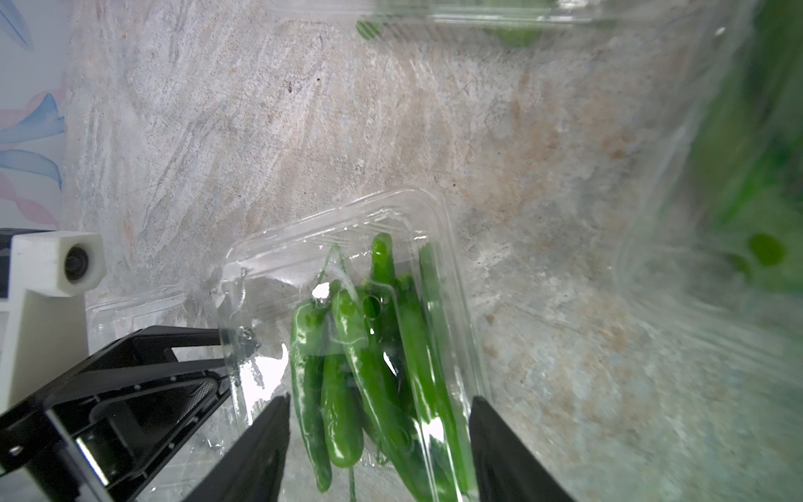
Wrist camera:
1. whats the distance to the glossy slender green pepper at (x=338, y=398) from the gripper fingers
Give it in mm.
63mm
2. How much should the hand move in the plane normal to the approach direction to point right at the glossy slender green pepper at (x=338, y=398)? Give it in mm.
27mm left; 43mm down
